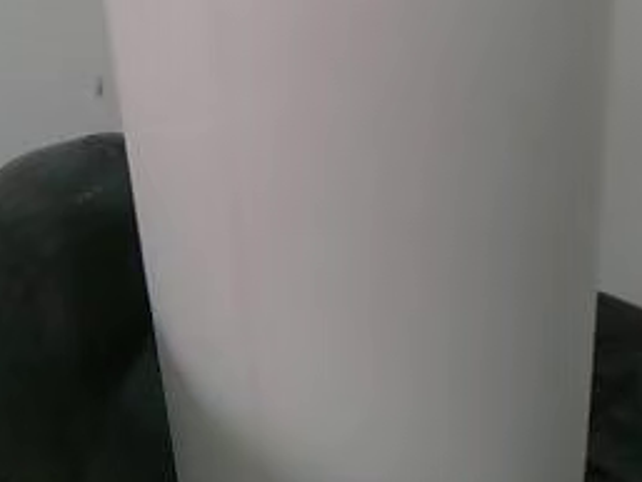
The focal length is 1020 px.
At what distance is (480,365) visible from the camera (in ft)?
0.238

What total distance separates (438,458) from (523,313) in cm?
1.3

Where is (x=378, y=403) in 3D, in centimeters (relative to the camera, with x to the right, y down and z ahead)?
(0.4, 1.1, 7.3)

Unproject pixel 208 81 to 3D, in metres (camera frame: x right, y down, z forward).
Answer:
(-0.007, -0.010, 0.066)

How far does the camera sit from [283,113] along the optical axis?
0.065m

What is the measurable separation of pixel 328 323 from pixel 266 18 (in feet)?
0.071

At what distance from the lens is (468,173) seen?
0.066 m

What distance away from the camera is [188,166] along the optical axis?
7.0 centimetres

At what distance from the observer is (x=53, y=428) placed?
7.1 cm

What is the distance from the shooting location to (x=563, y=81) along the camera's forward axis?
0.065m

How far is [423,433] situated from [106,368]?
0.081 feet

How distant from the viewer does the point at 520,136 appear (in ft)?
0.214

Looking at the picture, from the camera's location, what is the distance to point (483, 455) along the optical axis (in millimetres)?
76

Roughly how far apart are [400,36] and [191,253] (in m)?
0.023

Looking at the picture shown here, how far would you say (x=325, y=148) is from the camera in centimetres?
6.5

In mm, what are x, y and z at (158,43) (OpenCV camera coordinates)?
(-11, -13, 68)
